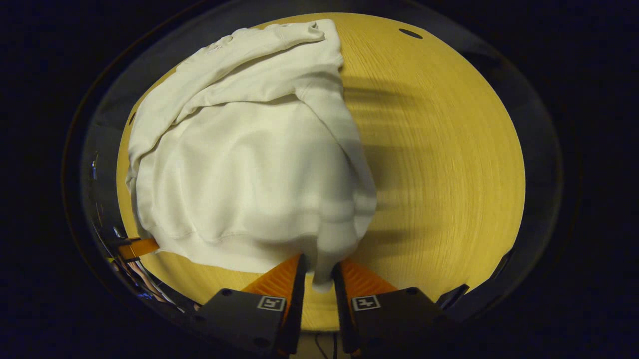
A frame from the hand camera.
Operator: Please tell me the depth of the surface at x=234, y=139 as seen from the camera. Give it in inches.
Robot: Looks like 5.0 inches.
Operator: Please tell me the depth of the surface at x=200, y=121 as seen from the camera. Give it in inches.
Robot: Looks like 4.9 inches.
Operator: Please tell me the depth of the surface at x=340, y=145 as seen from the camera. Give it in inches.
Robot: Looks like 4.6 inches.
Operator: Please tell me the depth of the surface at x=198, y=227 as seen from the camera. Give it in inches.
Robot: Looks like 4.8 inches.
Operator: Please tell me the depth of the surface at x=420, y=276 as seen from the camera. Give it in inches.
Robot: Looks like 4.9 inches.
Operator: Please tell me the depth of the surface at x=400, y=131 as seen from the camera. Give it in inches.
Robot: Looks like 5.1 inches.
